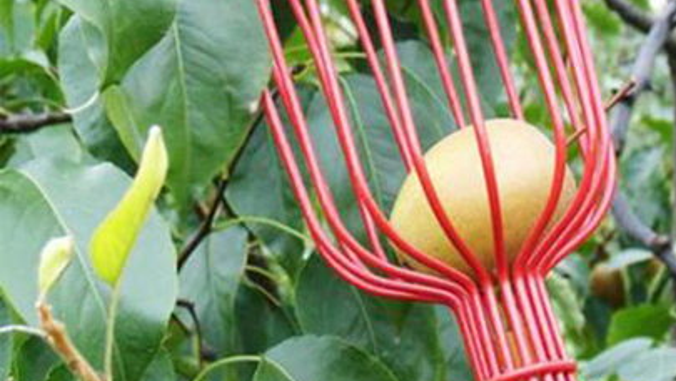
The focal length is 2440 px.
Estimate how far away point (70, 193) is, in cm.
99.7
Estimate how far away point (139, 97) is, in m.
1.06
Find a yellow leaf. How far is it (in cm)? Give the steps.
Position in the image: (129, 213)
Endpoints: (100, 276), (161, 129)
Apparent size = sqrt((161 - 100)**2 + (276 - 129)**2) = 159 px
Physical size ~ 5.5 cm
Depth = focal length * physical size / apparent size = 2440 * 5.5 / 159 = 84.4 cm
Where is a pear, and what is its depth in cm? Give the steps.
Position in the image: (473, 196)
Endpoints: (401, 236), (554, 152)
Apparent size = sqrt((554 - 401)**2 + (236 - 152)**2) = 175 px
Physical size ~ 6.9 cm
Depth = focal length * physical size / apparent size = 2440 * 6.9 / 175 = 96.2 cm
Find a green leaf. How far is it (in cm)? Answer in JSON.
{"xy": [197, 69], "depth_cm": 106.1}
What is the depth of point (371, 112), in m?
1.24
